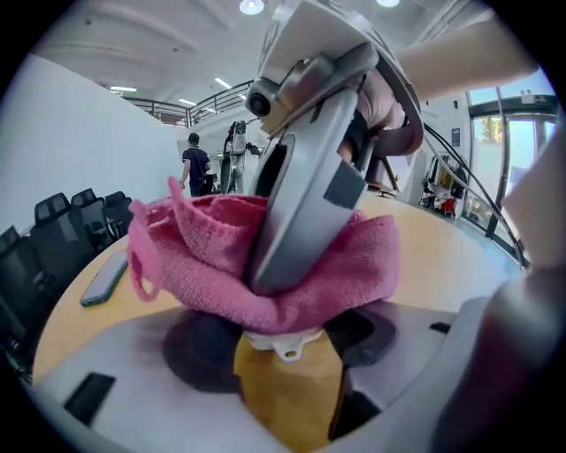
- the depth at pixel [247, 218]?
Options: 0.045 metres | 0.076 metres | 0.127 metres | 0.027 metres
- 0.076 metres
- What's the depth of pixel [392, 150] in this frame?
Options: 0.194 metres | 0.125 metres | 0.081 metres
- 0.081 metres
- What's the z-distance of pixel [204, 249] from the camera?
Options: 0.127 metres | 0.249 metres | 0.065 metres | 0.486 metres
- 0.065 metres
- What is the true 3D distance from pixel [227, 124] to pixel [378, 144]?
Options: 2.481 metres | 9.052 metres | 17.292 metres | 4.738 metres
- 4.738 metres
- What is the depth value of pixel [227, 124]?
Options: 3.310 metres | 1.523 metres
- 3.310 metres
- What's the camera depth reading for pixel [287, 236]?
Options: 0.069 metres | 0.032 metres | 0.047 metres
- 0.069 metres
